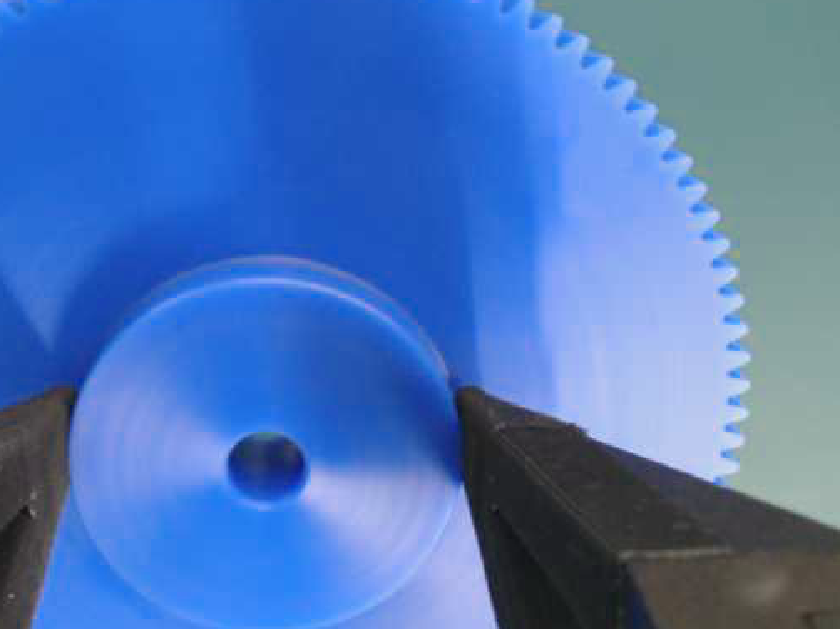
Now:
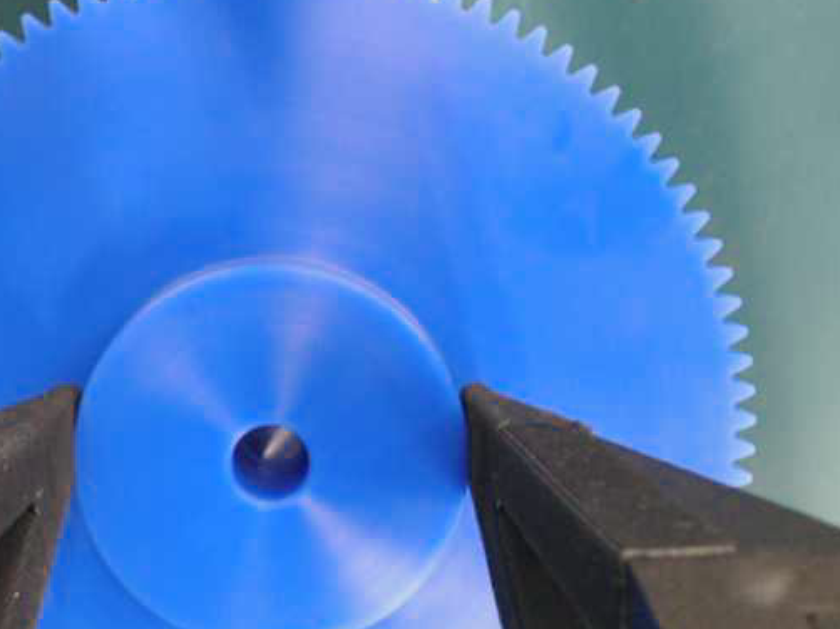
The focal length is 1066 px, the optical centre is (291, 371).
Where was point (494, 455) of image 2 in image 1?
on the gripper
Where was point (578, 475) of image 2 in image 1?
on the gripper
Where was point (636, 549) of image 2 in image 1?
on the gripper
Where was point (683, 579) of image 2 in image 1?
on the gripper
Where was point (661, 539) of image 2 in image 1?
on the gripper
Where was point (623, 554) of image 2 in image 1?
on the gripper
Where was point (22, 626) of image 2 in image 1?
on the gripper
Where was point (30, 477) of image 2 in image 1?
on the gripper
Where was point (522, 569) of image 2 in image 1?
on the gripper
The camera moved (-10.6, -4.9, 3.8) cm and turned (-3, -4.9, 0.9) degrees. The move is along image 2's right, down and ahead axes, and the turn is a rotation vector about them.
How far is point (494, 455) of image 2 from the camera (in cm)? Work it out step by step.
Same point in image 1: it moves with the camera, so can't triangulate
Depth by eye ≈ 14.1 cm
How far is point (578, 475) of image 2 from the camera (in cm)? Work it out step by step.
Same point in image 1: it moves with the camera, so can't triangulate
Depth by eye ≈ 12.1 cm
